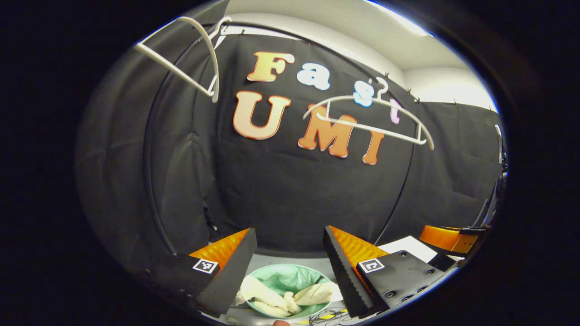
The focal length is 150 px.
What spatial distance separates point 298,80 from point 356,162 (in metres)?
0.718

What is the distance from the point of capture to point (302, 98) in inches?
31.94

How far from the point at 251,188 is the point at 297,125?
0.526 metres

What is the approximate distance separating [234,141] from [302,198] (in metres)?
0.596

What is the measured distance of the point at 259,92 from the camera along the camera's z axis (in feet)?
2.575

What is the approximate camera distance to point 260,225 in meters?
0.939

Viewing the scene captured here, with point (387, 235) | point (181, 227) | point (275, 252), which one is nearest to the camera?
point (181, 227)

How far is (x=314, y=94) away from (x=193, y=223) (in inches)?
49.00

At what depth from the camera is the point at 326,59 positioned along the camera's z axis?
2.575ft

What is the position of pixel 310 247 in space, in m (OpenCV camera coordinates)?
(0.165, 0.766, 0.976)

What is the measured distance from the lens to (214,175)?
2.902ft

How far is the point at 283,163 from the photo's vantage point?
0.867 meters

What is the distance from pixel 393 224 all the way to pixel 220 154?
1316 mm

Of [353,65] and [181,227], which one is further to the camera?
[353,65]

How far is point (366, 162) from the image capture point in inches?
34.52

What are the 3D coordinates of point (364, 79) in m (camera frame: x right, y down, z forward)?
(0.578, -0.741, 0.815)

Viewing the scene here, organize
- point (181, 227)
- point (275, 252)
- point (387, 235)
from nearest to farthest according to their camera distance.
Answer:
1. point (181, 227)
2. point (387, 235)
3. point (275, 252)

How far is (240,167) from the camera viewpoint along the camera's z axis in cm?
86.4

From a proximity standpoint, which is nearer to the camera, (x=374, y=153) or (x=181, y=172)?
(x=181, y=172)

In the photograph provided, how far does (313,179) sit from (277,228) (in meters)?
0.482

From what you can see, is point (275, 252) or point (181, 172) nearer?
point (181, 172)

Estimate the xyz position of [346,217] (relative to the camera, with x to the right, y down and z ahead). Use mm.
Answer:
(420, 443, 939)

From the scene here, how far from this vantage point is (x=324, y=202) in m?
0.924
